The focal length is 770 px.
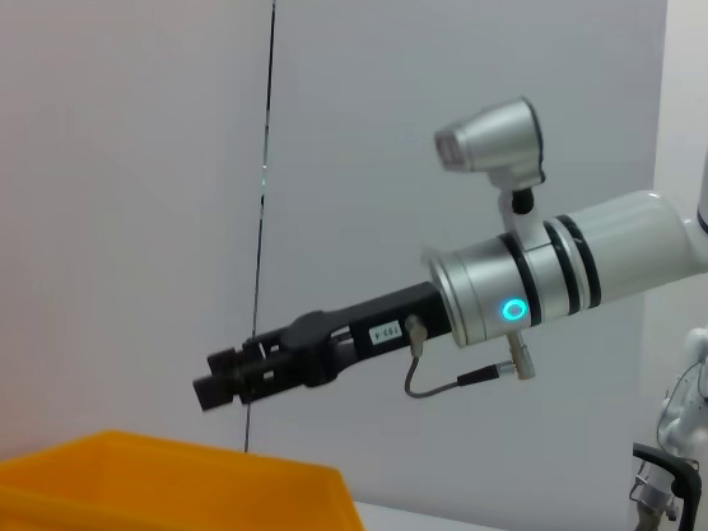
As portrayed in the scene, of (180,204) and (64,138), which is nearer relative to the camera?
(64,138)

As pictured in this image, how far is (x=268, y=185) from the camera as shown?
86.0cm

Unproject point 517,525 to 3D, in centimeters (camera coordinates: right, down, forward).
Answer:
(16.2, 25.9, 77.7)

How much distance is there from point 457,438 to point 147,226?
0.379 meters

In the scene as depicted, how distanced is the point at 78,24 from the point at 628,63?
1.643 ft

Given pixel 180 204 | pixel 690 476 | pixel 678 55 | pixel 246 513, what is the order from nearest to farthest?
pixel 246 513
pixel 180 204
pixel 690 476
pixel 678 55

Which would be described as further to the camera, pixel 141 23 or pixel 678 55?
pixel 678 55

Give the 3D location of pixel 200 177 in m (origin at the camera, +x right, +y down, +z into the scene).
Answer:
(-0.146, -0.084, 0.737)

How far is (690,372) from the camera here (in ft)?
6.254

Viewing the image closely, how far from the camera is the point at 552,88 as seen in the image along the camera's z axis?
778 mm

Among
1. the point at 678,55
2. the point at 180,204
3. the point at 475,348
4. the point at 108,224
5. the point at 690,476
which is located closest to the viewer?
the point at 108,224

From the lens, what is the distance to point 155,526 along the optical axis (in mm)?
385

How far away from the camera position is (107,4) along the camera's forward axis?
0.598 meters

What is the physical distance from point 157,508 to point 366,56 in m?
0.515

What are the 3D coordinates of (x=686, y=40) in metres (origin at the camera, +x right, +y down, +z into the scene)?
(1.009, -0.685, 2.421)

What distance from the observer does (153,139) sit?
66.3 cm

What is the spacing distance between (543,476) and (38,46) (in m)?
0.590

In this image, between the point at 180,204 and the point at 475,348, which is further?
the point at 475,348

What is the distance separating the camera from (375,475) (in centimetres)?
82.0

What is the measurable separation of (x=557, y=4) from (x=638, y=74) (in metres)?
0.105

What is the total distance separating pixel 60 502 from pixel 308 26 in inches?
23.53

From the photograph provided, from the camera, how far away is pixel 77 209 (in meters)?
0.577

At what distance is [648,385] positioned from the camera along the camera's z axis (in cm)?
245.4
